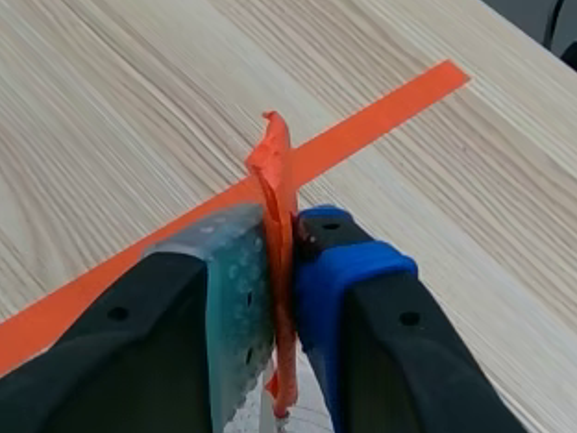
Q: Is the spot at (424, 76) farther from the camera than the spot at (159, 356), or is it the other way around?
A: the spot at (424, 76)
Q: Depth of the spot at (265, 21) from the viewer? A rough figure will do. Write numbers in words.
A: four hundred twenty-eight millimetres
Q: distance from camera to the spot at (374, 26)? A rough figure will do. Write numbers in words.
A: four hundred thirty-six millimetres
Q: The spot at (537, 276) or the spot at (546, 139), which one's closer?
A: the spot at (537, 276)
Q: How far is the spot at (89, 345) from me, looking through this camera? A rough figure will do. Write numbers in words.
A: eighty-two millimetres
Q: Between the spot at (265, 21) and the spot at (159, 356), how far is it? A rough figure will do. Write numbers in words.
A: three hundred sixty-two millimetres
Q: How far is the spot at (537, 276) to the spot at (546, 139)? A rough figure will do. Write numbers in words.
A: ninety-three millimetres
